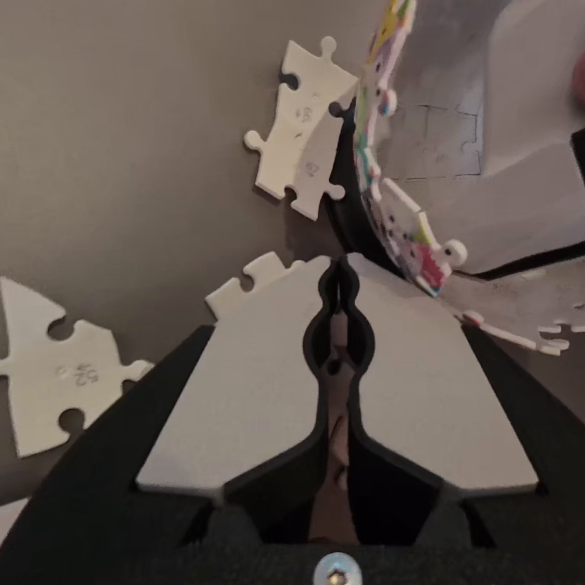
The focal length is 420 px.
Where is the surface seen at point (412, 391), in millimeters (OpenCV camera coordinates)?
(23, 19, 77)

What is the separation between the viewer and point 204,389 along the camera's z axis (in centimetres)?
8.2

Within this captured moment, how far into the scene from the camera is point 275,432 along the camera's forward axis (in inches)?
2.83

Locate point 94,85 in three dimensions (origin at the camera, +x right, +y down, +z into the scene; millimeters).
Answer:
(-52, -56, 120)

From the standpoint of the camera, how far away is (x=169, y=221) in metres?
0.13

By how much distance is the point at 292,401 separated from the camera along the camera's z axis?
7.7 centimetres

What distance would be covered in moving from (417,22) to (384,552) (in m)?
0.12

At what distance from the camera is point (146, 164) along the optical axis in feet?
0.41

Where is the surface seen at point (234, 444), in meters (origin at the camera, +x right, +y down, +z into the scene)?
(-0.009, 0.025, 0.071)

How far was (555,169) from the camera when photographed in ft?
0.25

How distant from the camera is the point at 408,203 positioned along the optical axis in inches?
3.60

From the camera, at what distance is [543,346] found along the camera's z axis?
112mm

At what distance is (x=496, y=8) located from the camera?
11.0 cm
